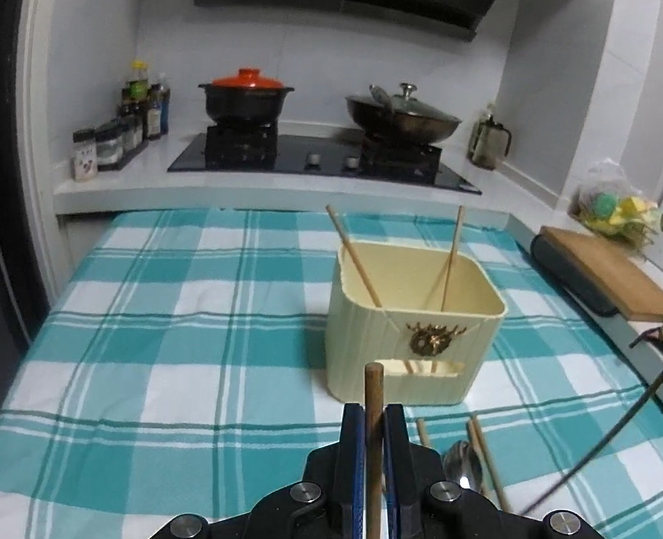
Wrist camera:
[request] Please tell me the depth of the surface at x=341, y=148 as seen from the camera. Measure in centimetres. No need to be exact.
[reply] Close to 107 centimetres.
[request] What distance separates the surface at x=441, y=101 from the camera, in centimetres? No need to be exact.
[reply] Estimated at 123 centimetres.
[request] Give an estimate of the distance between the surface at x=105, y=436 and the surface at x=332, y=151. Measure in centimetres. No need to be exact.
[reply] It's about 91 centimetres.
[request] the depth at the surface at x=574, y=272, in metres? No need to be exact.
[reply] Maybe 0.61 metres.
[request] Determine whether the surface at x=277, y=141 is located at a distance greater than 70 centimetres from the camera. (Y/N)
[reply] Y
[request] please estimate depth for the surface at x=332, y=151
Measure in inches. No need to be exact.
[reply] That's 41 inches.
